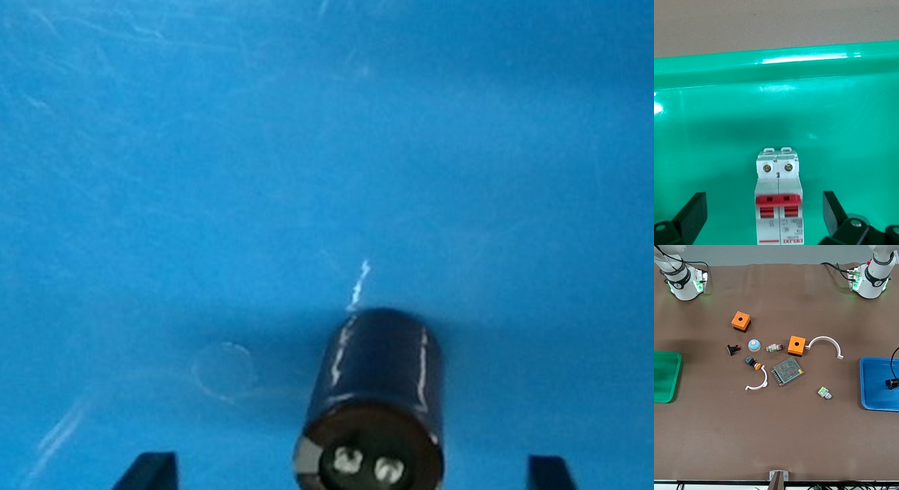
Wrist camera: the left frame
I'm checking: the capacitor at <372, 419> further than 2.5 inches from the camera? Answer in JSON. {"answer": true}
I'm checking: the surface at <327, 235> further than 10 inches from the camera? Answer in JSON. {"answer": false}
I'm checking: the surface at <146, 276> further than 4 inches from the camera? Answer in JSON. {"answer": true}
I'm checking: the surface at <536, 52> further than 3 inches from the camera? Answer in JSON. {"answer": true}
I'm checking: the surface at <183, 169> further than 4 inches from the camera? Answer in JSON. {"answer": true}
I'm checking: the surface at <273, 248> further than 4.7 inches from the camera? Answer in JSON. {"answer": true}
